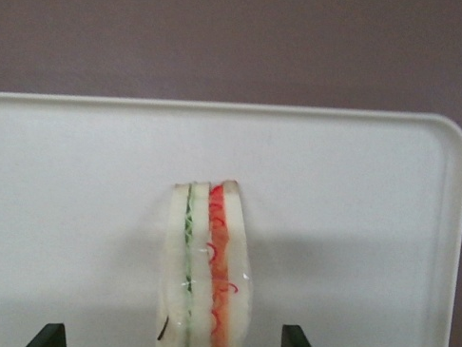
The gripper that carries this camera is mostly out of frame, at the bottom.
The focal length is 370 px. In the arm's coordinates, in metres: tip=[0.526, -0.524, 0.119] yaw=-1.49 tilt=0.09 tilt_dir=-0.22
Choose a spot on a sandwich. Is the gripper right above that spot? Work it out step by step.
Sandwich: pixel (204, 303)
Where the gripper would land: (179, 302)
Gap right in the picture ≈ 0.014 m
Gap up in the picture ≈ -0.001 m
Picture right, in the arm's axes = (cos(yaw), sin(yaw)) = (cos(-1.49), sin(-1.49)) = (0.081, -0.997)
Picture up, in the arm's axes = (-sin(yaw), cos(yaw)) = (0.997, 0.081)
Move = gap right * picture right + gap up * picture up = 0.014 * (0.081, -0.997) + (-0.001) * (0.997, 0.081) = (0.000, -0.014) m
Target = tip + move = (0.526, -0.524) + (0.000, -0.014) = (0.526, -0.538) m
Distance to move = sqrt(0.000^2 + (-0.014)^2) = 0.014 m
Lined up (within 0.02 m)? 0.014 < 0.02, so yes
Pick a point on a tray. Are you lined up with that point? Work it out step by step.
Tray: pixel (40, 188)
Where the gripper would land: (179, 302)
Gap right in the picture ≈ -0.104 m
Gap up in the picture ≈ 0.062 m
Picture right, in the arm's axes = (cos(yaw), sin(yaw)) = (cos(-1.49), sin(-1.49)) = (0.081, -0.997)
Picture up, in the arm's axes = (-sin(yaw), cos(yaw)) = (0.997, 0.081)
Move = gap right * picture right + gap up * picture up = -0.104 * (0.081, -0.997) + 0.062 * (0.997, 0.081) = (0.053, 0.109) m
Target = tip + move = (0.526, -0.524) + (0.053, 0.109) = (0.579, -0.415) m
Distance to move = sqrt(0.053^2 + 0.109^2) = 0.121 m
Lined up (within 0.02 m)? 0.121 >= 0.02, so no
